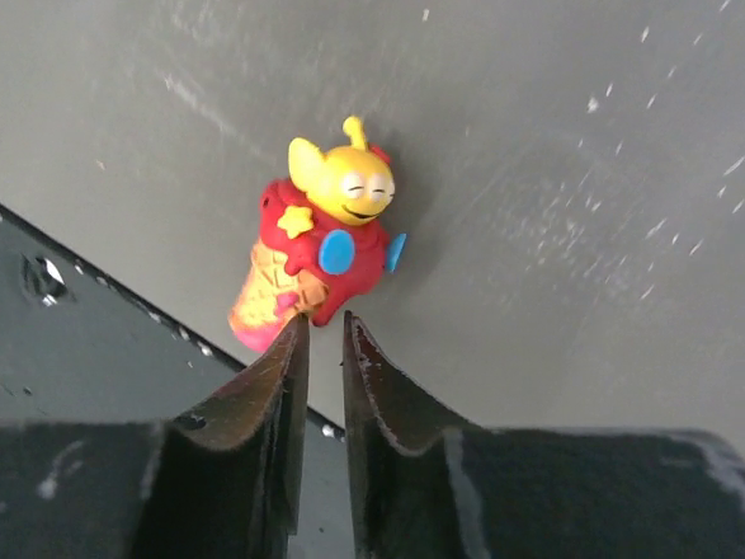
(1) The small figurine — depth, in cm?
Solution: 13.0
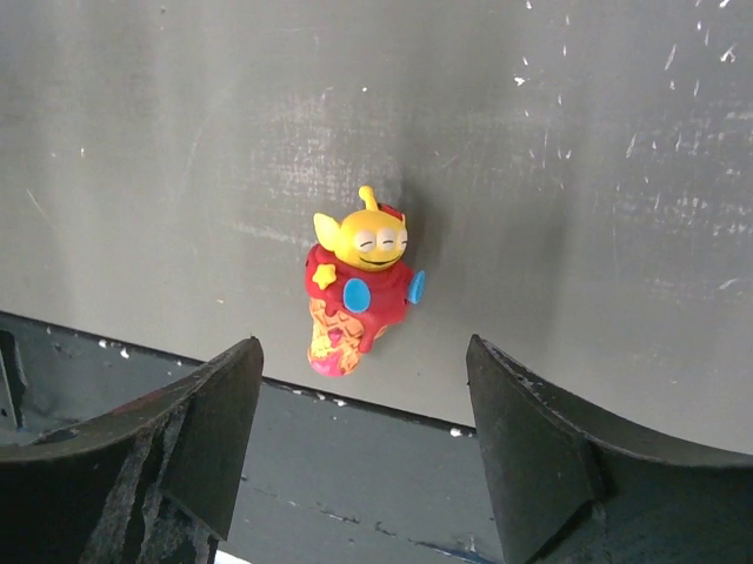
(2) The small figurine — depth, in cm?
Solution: 14.8
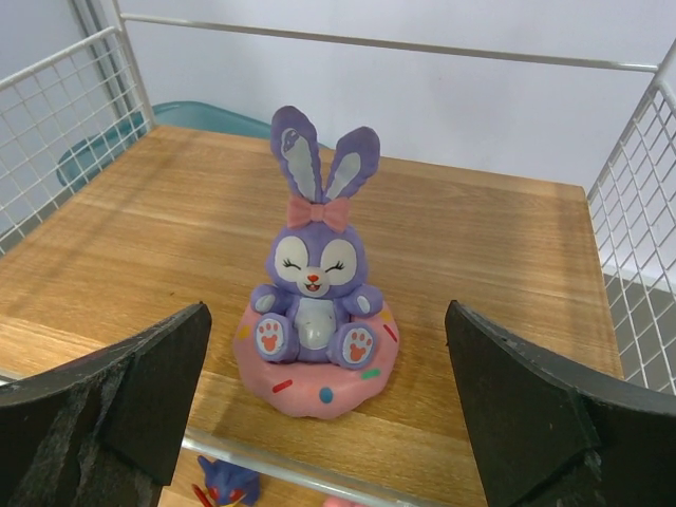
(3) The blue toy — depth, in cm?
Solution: 30.1
